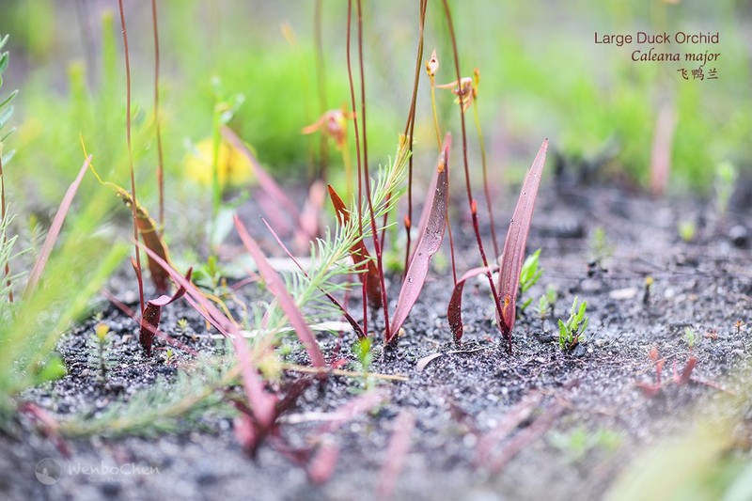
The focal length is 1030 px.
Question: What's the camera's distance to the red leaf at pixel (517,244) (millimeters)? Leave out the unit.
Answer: 375

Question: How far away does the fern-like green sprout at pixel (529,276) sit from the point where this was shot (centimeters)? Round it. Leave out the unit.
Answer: 41

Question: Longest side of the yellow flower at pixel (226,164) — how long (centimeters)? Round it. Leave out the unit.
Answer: 4

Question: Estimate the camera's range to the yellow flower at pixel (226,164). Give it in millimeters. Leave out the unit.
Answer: 582

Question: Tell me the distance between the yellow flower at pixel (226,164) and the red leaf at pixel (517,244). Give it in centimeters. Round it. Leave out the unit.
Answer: 25

